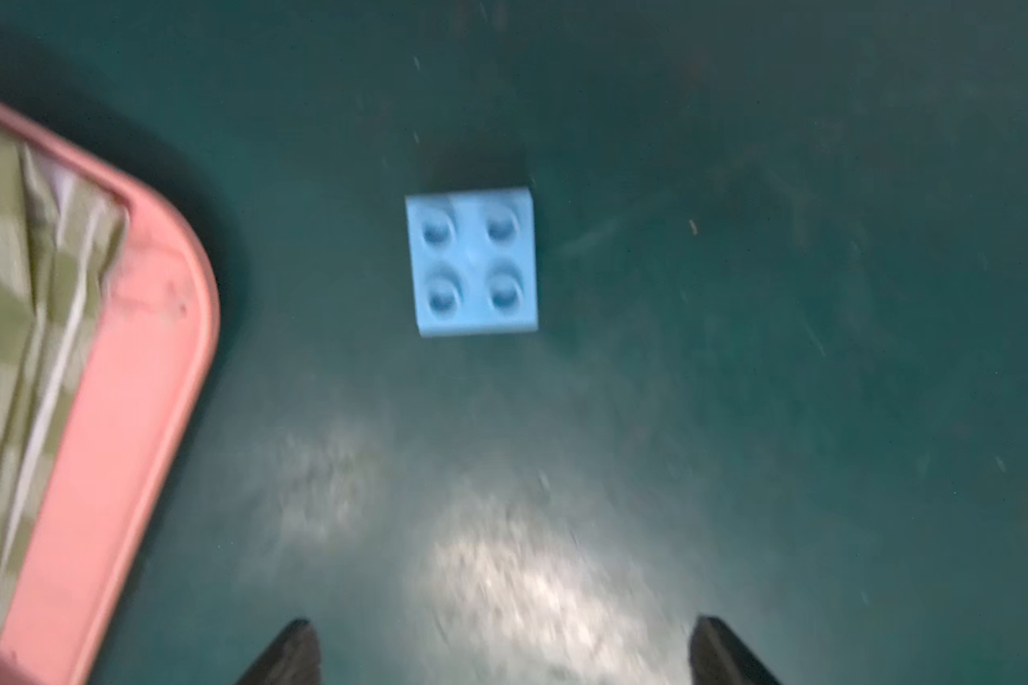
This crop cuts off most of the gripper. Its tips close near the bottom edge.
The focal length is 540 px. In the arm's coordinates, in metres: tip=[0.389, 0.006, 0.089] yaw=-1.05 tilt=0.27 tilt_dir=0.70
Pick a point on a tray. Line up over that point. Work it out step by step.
Tray: pixel (127, 422)
Spot straight below the gripper: (516, 475)
Offset right in the image ≈ -0.120 m
Offset up in the image ≈ 0.017 m
Image right, in the arm's axes = (cos(yaw), sin(yaw)) = (cos(-1.05), sin(-1.05)) = (0.498, -0.867)
Image up, in the arm's axes = (-sin(yaw), cos(yaw)) = (0.867, 0.498)
Move = offset right × image right + offset up × image up = -0.120 × (0.498, -0.867) + 0.017 × (0.867, 0.498) = (-0.045, 0.113) m
New position = tip + move = (0.389, 0.006) + (-0.045, 0.113) = (0.344, 0.119) m
Length of the move = √((-0.045)² + 0.113²) = 0.122 m
Lined up before the move (within 0.02 m)? 0.122 ≥ 0.02, so no
